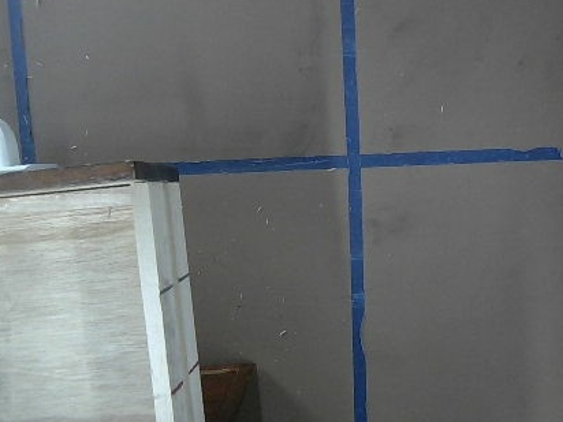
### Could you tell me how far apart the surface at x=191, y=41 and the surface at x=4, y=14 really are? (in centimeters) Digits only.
13.8

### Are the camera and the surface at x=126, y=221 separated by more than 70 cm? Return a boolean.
false

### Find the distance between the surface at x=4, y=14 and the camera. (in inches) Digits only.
19.0

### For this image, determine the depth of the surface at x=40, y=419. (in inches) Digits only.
14.9

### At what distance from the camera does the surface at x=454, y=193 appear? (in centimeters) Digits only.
46.8

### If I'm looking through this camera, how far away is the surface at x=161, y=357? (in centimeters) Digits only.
32.1

